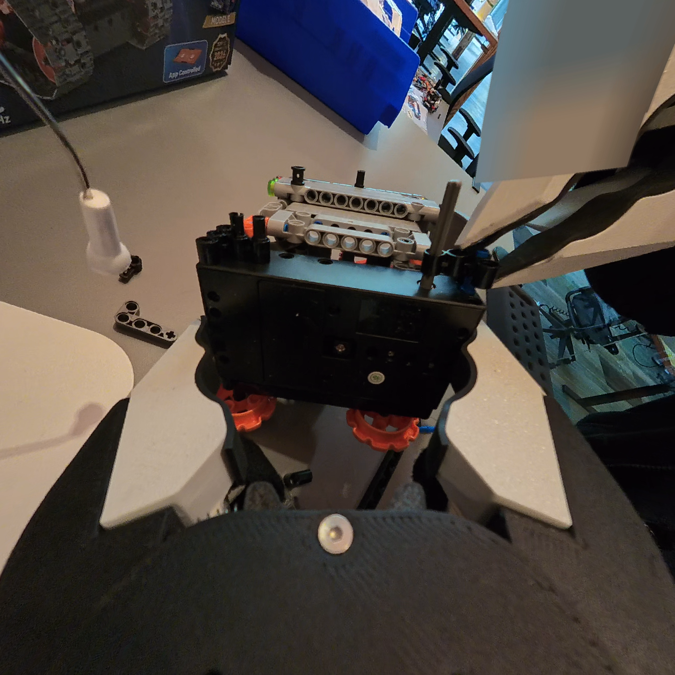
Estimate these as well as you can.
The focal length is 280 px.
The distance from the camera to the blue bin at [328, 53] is 13.1 in.
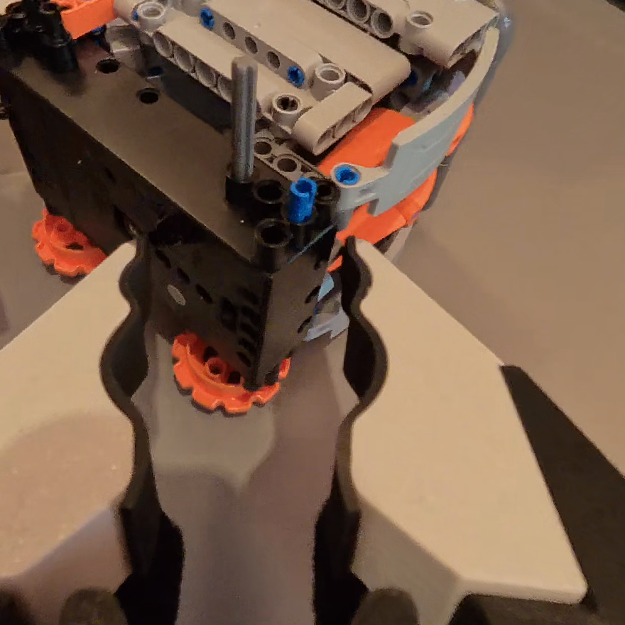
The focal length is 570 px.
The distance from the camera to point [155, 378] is 8.1 in.
